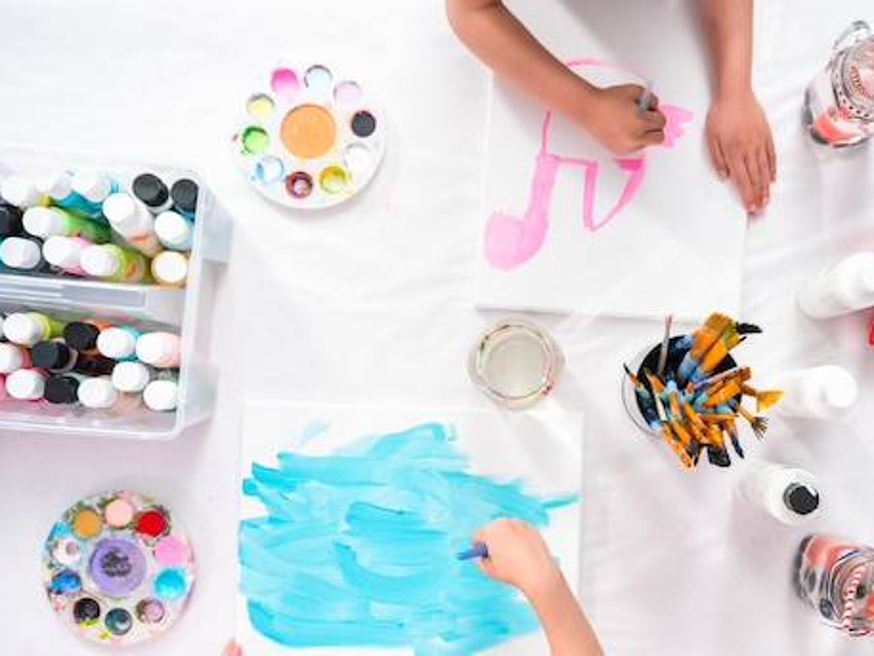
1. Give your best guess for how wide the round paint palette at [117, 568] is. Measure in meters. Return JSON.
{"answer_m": 0.161}
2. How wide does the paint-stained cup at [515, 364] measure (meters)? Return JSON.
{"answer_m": 0.095}
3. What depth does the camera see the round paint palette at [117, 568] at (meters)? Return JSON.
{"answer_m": 0.967}
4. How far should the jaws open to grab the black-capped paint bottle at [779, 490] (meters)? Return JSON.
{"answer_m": 0.051}
